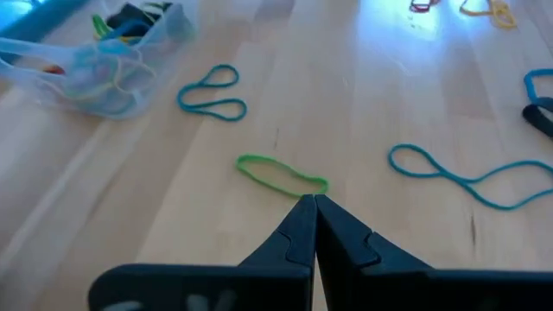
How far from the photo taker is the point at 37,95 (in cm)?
26.1

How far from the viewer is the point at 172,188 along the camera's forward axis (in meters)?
0.224

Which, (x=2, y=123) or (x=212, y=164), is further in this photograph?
(x=2, y=123)

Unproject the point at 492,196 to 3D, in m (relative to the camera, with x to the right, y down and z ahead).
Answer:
(0.174, 0.031, 0.226)

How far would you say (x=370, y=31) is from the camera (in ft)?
1.191

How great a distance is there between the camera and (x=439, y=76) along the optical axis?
0.313 metres

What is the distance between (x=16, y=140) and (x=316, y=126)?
0.271 metres

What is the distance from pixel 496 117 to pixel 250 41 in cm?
28.2

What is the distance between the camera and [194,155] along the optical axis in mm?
243

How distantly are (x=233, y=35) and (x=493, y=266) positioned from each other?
0.347 meters

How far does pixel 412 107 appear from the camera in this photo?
283mm

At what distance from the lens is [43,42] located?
33.3 centimetres

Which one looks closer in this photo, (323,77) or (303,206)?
(303,206)

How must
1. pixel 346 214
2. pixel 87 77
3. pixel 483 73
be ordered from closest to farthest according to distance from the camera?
1. pixel 346 214
2. pixel 87 77
3. pixel 483 73

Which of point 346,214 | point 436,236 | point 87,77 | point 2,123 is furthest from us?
point 2,123

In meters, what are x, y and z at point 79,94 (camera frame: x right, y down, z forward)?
(-0.178, -0.058, 0.247)

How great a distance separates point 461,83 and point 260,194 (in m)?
0.259

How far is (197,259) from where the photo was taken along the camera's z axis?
7.56 inches

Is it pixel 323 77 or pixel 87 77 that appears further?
pixel 323 77

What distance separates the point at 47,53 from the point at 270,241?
0.241 m

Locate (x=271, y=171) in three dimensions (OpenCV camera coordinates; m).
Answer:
(-0.006, 0.010, 0.235)

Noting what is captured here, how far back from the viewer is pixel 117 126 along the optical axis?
0.854 ft

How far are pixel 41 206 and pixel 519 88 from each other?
0.470 m
